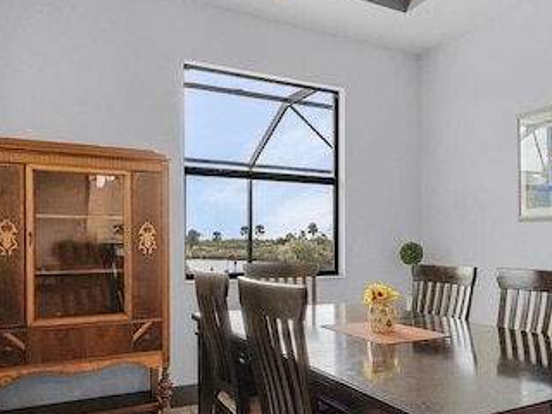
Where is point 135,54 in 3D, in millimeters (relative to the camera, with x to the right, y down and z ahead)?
(-904, -995, 3857)

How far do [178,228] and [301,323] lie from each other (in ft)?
8.36

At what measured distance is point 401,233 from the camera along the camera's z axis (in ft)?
15.3

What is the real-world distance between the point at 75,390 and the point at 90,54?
7.04ft

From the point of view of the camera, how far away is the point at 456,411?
1.16 metres

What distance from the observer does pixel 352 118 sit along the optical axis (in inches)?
181

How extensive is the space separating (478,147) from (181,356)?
2.73m

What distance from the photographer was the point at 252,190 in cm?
432

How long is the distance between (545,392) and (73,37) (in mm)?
3470

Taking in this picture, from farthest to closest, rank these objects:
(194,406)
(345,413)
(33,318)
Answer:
(194,406)
(33,318)
(345,413)

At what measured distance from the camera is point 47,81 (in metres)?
3.63

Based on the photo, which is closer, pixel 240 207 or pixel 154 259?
pixel 154 259

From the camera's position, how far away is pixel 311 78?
4.42m

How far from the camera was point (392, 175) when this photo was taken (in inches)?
185

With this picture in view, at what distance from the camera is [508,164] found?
3817 millimetres

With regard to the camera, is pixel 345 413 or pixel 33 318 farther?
pixel 33 318

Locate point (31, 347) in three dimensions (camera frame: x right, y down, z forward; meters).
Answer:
(-1.31, 0.78, 3.08)

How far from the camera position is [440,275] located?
9.42 ft

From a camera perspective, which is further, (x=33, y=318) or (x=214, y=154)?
(x=214, y=154)

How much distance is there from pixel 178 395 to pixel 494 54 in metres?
3.40

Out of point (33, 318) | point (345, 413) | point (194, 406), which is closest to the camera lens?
point (345, 413)

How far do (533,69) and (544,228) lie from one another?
1119mm

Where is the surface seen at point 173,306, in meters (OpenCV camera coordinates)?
(-0.70, 0.70, 3.82)
